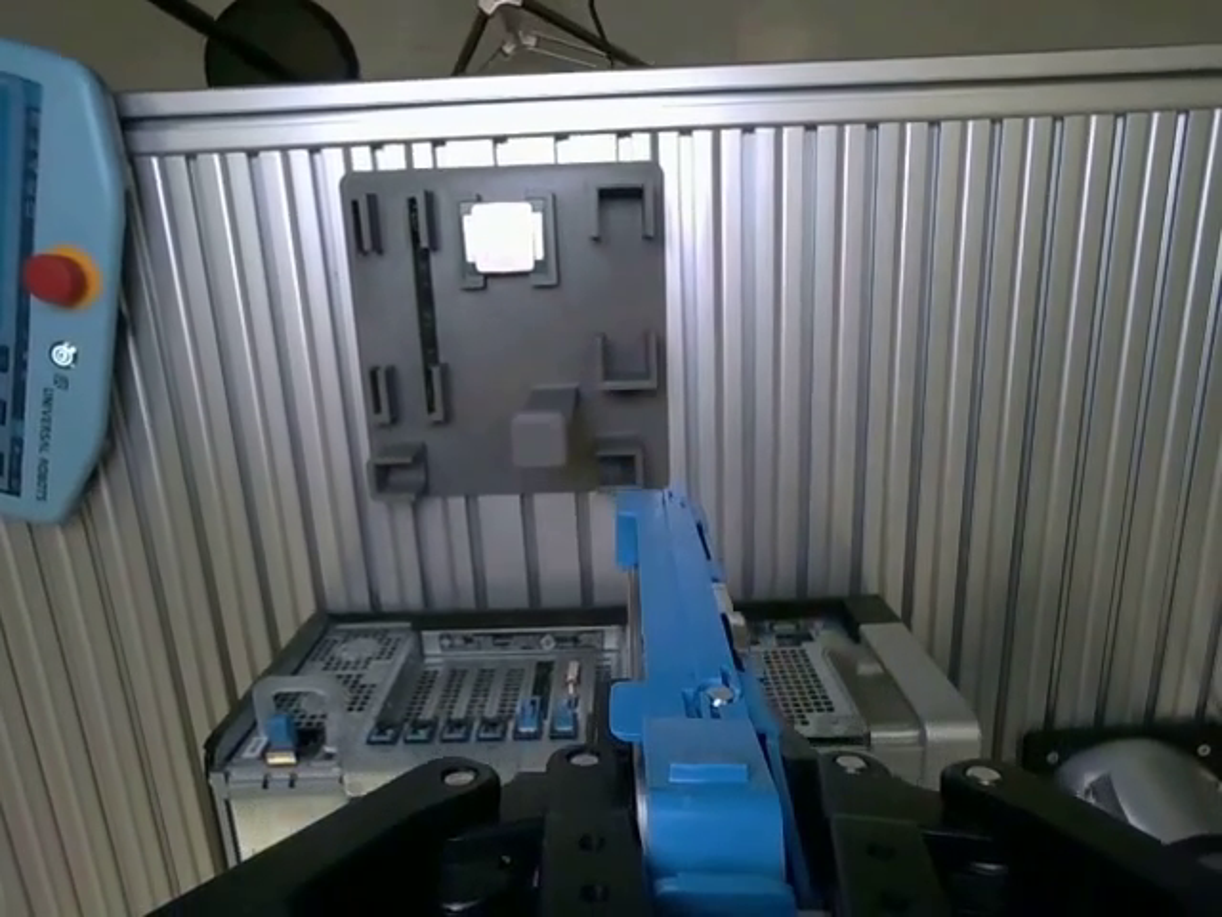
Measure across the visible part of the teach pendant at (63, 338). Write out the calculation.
Actual size: about 28.3 cm
Edges: (63, 58), (63, 522)
Size in the image = 522 - 58 = 464 px
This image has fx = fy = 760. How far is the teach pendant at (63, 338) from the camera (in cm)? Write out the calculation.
Depth = focal length * actual size / size in the image = 760 * 28.3 / 464 = 46.4 cm
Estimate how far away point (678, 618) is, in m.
0.170
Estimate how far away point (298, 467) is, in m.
0.521
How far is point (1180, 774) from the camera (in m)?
0.556
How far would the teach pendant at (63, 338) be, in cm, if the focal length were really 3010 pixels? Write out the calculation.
Depth = focal length * actual size / size in the image = 3010 * 28.3 / 464 = 183.6 cm
